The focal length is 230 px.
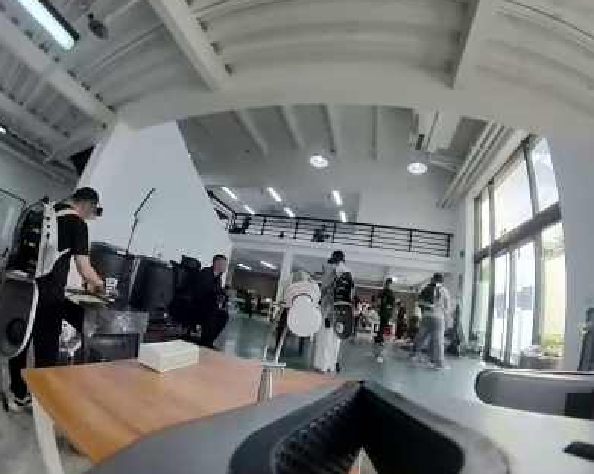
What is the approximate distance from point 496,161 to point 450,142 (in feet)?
4.014

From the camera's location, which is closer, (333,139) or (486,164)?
(486,164)

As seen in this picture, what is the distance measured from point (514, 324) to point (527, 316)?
43.2 cm

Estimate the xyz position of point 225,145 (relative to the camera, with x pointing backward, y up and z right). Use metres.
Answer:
(-8.194, 3.238, -2.581)

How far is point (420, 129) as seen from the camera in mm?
4643

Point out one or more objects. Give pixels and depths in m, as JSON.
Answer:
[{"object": "white box", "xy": [166, 354], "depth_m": 0.873}, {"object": "lamp", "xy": [304, 318], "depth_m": 0.343}]

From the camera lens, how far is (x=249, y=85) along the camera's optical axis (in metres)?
1.846

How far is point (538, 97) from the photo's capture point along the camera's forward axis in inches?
41.37

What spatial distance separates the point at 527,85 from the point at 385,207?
19.328ft

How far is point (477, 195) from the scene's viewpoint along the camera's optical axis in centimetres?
513.7

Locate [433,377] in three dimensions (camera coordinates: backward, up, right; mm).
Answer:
(-2581, -2088, 1945)

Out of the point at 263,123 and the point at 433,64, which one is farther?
the point at 263,123

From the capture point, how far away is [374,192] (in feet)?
23.236

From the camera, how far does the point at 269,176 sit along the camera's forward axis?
8.105 m

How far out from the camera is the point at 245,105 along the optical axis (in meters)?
1.993

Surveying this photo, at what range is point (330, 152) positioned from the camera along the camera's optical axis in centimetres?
768.3

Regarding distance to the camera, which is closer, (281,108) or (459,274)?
(459,274)

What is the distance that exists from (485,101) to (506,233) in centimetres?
383.8
